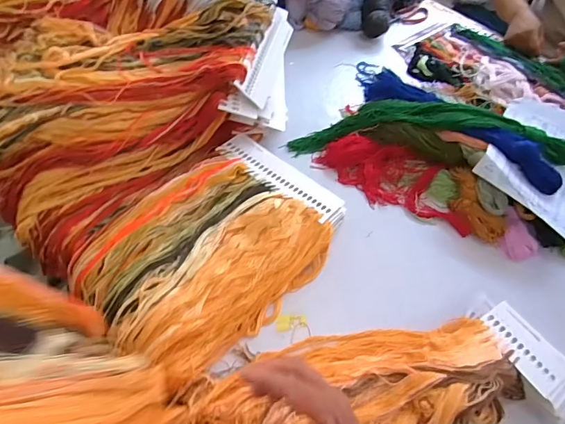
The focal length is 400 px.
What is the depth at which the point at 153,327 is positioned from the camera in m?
0.603

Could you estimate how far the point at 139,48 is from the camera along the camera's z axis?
819 millimetres

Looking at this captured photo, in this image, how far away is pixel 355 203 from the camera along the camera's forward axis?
0.800 metres

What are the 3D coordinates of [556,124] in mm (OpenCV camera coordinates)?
(579, -186, 854)

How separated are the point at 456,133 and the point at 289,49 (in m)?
0.516

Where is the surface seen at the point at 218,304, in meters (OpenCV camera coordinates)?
(-0.101, 0.148, 0.645)

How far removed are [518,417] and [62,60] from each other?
0.984m

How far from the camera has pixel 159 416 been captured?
0.437 m

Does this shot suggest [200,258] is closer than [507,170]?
Yes

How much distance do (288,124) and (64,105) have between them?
451 mm

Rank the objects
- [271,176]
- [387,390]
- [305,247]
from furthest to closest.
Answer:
[271,176], [305,247], [387,390]

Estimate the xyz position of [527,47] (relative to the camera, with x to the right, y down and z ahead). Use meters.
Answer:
(0.666, -0.445, 1.095)

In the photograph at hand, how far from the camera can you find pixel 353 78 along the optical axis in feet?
3.403

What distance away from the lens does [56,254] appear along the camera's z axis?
0.726m

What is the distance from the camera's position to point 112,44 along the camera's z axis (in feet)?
2.706

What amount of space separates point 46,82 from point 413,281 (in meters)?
0.763

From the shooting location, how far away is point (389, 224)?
0.778 metres

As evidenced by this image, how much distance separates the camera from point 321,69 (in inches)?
41.09

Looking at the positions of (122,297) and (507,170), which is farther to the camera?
(507,170)

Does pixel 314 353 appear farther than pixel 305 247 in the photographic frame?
No

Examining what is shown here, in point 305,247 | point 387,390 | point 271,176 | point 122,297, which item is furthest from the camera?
point 271,176

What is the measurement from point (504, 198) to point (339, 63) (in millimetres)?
558

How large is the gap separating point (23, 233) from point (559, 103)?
114.9 cm
